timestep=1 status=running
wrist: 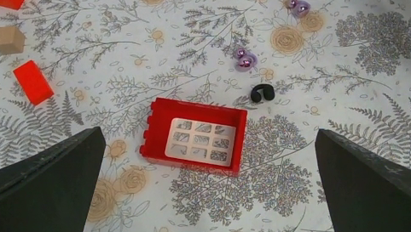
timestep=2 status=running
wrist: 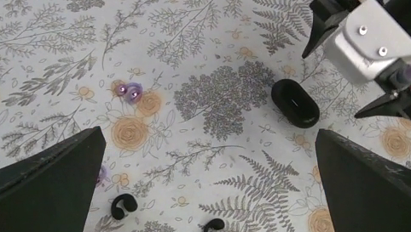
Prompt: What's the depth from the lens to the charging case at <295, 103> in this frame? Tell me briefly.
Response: 428 mm from the camera.

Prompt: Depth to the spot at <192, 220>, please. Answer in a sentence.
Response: It's 387 mm away.

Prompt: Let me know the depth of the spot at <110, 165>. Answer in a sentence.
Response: It's 393 mm away.

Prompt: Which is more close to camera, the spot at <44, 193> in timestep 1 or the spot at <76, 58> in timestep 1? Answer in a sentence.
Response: It looks like the spot at <44, 193> in timestep 1 is nearer.

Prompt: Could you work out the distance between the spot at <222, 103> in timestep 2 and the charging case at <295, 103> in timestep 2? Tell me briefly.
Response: Estimated: 86 mm.

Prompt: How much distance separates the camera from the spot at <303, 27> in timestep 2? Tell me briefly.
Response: 496 mm or so.

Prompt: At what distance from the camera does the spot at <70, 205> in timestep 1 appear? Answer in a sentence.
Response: Its depth is about 120 mm.

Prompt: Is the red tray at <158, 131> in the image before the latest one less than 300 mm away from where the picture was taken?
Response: no

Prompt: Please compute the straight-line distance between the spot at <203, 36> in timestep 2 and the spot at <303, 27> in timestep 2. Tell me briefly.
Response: Best guess: 142 mm.

